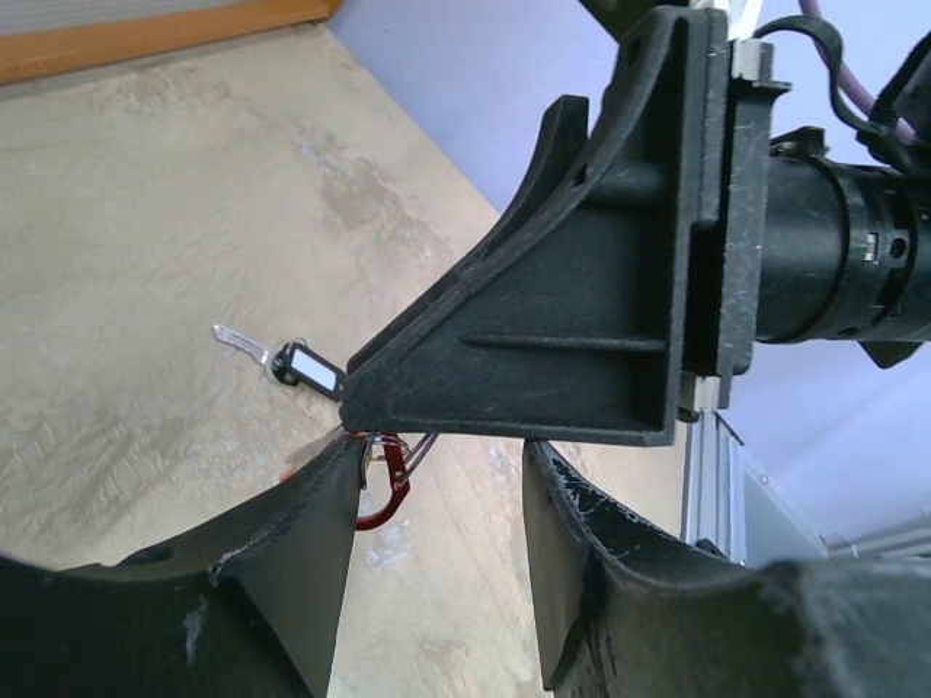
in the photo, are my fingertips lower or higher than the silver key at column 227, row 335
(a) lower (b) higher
a
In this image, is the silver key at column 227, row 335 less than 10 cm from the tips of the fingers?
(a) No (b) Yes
a
